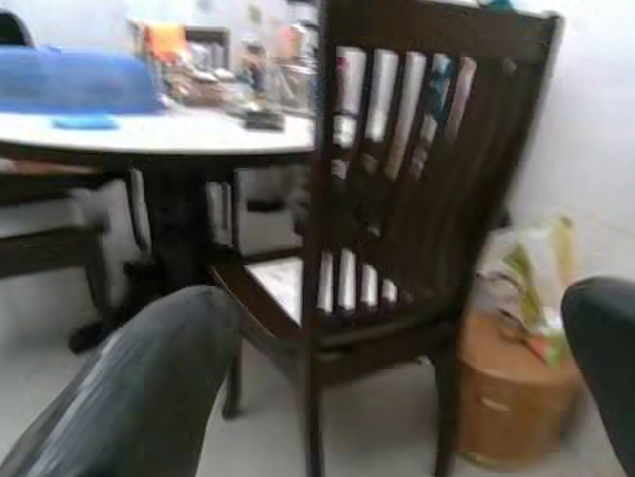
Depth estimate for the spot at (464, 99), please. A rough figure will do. about 73 cm
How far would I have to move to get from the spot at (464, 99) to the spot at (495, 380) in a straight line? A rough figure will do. about 55 cm
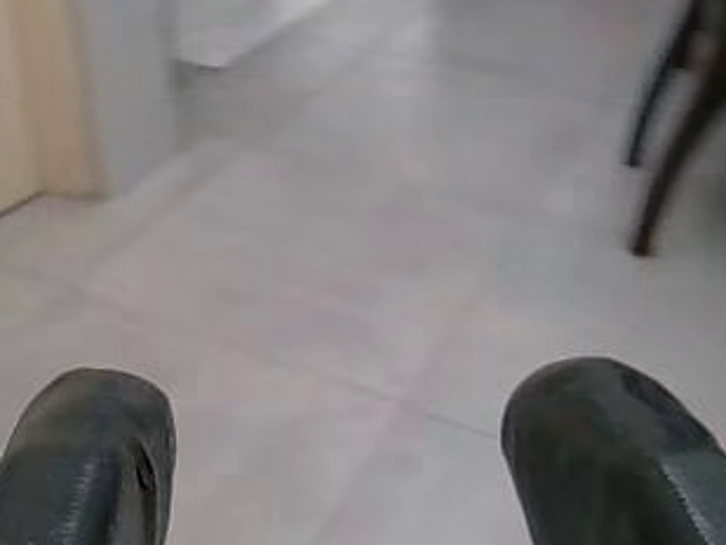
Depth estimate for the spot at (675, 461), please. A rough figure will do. about 7 cm
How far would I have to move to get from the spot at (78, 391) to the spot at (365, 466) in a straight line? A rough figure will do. about 100 cm
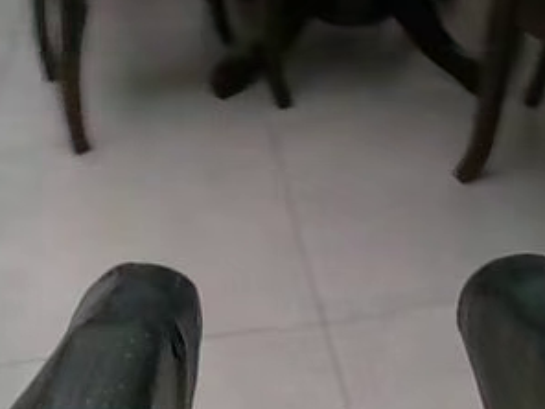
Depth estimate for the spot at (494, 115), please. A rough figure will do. about 114 cm
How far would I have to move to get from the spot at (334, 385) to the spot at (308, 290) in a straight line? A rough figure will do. about 17 cm
